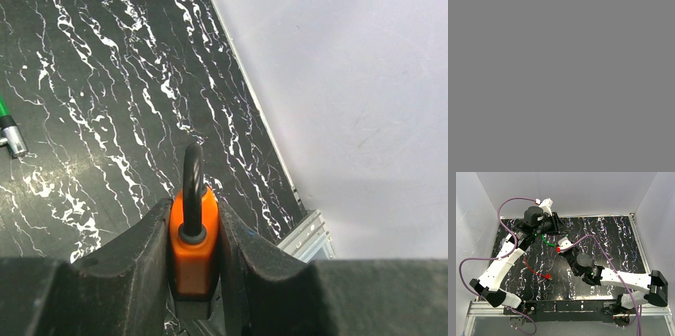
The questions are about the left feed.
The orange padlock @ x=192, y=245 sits 11 centimeters from the camera.
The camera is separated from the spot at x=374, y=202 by 73 centimeters.
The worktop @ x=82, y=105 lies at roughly 49 centimeters from the camera.
